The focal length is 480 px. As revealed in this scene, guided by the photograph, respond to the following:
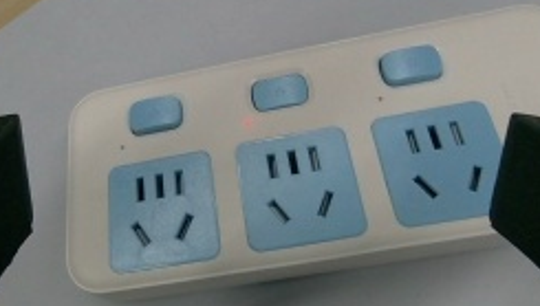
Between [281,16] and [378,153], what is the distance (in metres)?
0.088

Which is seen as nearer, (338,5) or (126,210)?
(126,210)

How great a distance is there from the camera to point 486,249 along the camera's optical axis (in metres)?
0.162

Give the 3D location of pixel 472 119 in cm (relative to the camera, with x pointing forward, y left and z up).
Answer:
(14.8, -6.0, 1.0)

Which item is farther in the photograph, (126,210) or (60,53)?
(60,53)

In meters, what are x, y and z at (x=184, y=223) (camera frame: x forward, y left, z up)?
(0.144, 0.026, -0.021)

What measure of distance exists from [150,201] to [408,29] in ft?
0.333

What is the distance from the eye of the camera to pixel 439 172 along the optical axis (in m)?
0.143

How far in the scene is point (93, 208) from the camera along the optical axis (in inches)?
5.87

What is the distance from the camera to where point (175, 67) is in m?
0.201

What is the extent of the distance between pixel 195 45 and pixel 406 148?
104 millimetres

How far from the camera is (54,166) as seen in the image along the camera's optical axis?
18.8 centimetres

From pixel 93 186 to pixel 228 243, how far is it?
0.160ft

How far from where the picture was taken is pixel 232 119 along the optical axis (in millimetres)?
156

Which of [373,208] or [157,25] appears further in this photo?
[157,25]

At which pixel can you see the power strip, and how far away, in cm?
[331,177], 14.5 cm

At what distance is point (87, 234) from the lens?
14.6 cm

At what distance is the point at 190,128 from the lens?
0.156 m
